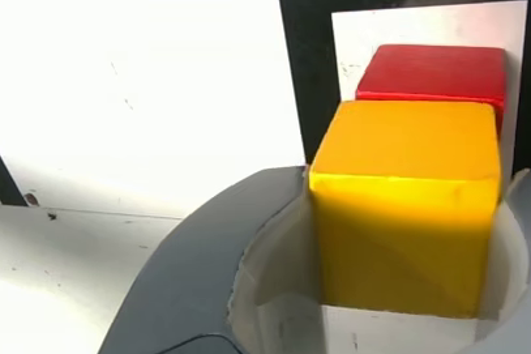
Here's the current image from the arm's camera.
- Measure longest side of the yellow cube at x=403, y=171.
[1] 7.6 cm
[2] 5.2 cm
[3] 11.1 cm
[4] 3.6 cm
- 2
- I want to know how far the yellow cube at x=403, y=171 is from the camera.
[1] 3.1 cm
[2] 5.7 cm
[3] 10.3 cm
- 3
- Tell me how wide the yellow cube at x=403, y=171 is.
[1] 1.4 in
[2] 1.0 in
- 1
